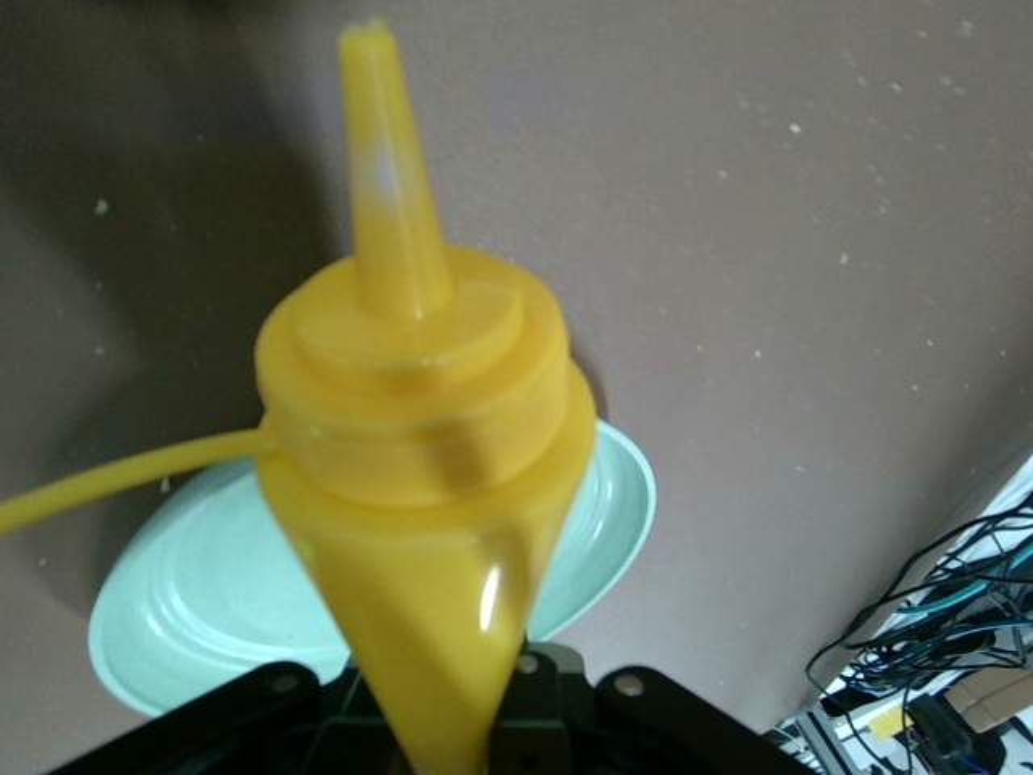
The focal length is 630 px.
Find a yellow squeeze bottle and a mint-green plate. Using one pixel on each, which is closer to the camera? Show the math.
Yellow squeeze bottle: at (428, 423), depth ~ 8.9 cm
Mint-green plate: at (210, 598), depth ~ 22.1 cm
Comparison: 8.9 < 22.1
Closer: yellow squeeze bottle
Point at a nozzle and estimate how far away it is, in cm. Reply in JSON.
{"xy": [399, 249], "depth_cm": 10.3}
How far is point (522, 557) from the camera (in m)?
0.098
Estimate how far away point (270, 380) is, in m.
0.093
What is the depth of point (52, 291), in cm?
13.8
